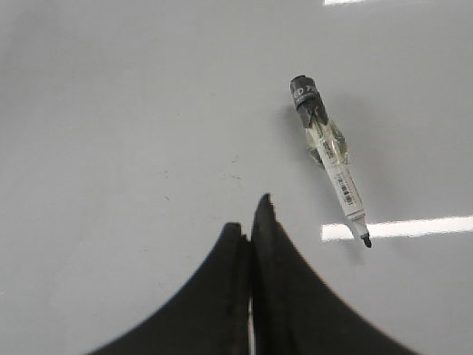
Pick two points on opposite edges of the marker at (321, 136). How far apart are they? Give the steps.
Actual size: about 11.4 cm
Edges: (292, 80), (364, 216)
Size in the image = sqrt((364 - 292)^2 + (216 - 80)^2) = 154 px
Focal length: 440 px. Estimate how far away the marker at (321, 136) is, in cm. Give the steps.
Distance from the camera = focal length * actual size / size in the image = 440 * 11.4 / 154 = 32.6 cm
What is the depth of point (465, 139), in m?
0.348
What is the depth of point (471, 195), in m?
0.337
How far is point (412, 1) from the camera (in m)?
0.383
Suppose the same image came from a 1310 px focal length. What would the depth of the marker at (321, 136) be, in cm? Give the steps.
Distance from the camera = focal length * actual size / size in the image = 1310 * 11.4 / 154 = 97.0 cm
